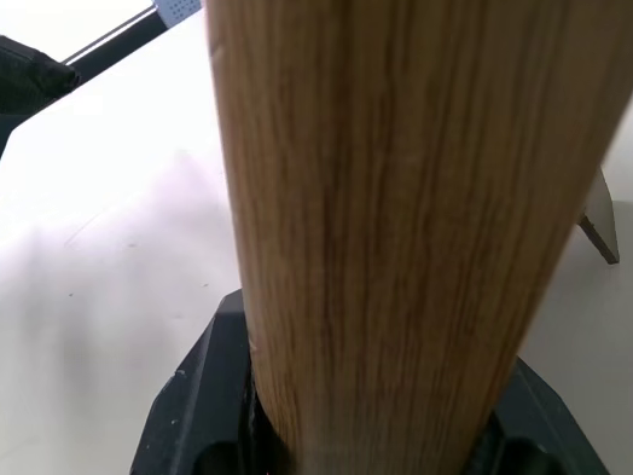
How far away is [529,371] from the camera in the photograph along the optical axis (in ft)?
0.218

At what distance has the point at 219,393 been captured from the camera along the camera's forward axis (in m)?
0.059

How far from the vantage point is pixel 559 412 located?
6.1 centimetres

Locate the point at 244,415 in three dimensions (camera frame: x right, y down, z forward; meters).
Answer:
(-0.009, 0.022, 0.058)

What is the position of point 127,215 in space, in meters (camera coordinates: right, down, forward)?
(-0.120, -0.014, 0.296)

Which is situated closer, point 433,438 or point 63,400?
point 433,438

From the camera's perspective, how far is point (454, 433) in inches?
2.31

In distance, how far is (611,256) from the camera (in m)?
0.140

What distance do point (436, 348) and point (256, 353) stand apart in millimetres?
21

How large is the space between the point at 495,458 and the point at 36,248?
34.4cm

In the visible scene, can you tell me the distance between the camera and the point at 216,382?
6.0 centimetres

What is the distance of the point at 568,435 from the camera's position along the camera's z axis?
0.194ft

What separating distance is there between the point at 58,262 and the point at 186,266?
0.120 m

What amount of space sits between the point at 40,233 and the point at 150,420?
33.2 cm

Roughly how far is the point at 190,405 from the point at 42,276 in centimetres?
28.0

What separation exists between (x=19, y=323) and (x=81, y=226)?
3.08 inches

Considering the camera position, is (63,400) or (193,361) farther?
(63,400)

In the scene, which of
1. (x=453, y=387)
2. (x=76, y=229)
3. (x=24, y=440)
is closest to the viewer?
(x=453, y=387)

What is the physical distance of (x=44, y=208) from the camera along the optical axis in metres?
0.366

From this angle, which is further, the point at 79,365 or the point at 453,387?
the point at 79,365

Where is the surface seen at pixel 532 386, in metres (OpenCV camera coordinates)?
(0.029, 0.020, 0.064)

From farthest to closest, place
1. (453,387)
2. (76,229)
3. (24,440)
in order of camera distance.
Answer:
(76,229)
(24,440)
(453,387)

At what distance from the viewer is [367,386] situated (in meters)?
0.054
